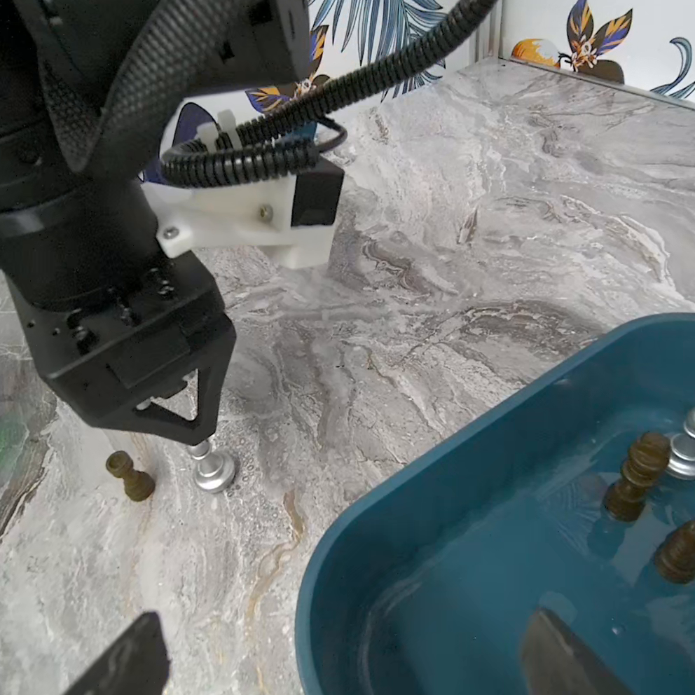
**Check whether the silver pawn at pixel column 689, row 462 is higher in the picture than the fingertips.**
Yes.

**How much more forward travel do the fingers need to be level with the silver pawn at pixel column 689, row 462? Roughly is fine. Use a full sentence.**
The remaining forward travel before the fingers are even with the silver pawn at pixel column 689, row 462 is 13 cm.

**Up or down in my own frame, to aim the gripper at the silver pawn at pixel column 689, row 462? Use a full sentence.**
In the gripper's own frame, the vertical direction toward the silver pawn at pixel column 689, row 462 is down.

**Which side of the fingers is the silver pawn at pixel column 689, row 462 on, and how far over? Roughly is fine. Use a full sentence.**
For the fingers to line up with the silver pawn at pixel column 689, row 462, the hand should shift 17 cm right.

